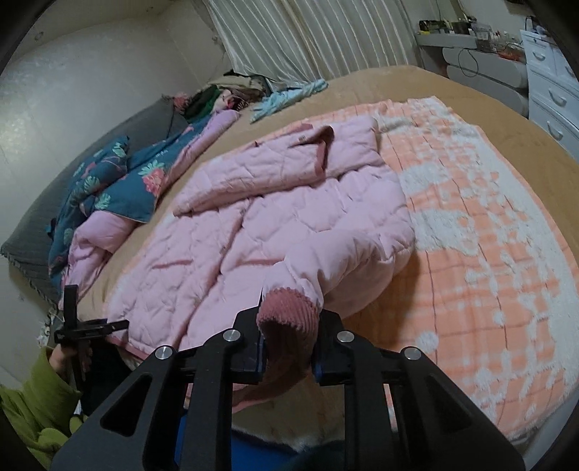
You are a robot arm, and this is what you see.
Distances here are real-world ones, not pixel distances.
Let me check the distance from pixel 211,192 to pixel 227,298. Reply in plain English. It's about 10.8 in.
does pixel 287,197 sit closer to the lens than pixel 266,334 does
(yes/no) No
Checking: how far is pixel 240,192 from my camera right now? Reply in plain English. It's roughly 17.6 in from the lens.
Tell which is farther away: pixel 308,194 or pixel 227,298. Reply in plain English. Pixel 308,194 is the farther one.
Which one is closer to the lens, pixel 211,192 or pixel 468,234, in this image? Reply in plain English. Pixel 468,234, it seems.
How far is pixel 287,197 away from pixel 240,192? Reply in plain English. I'd say 4.8 in.
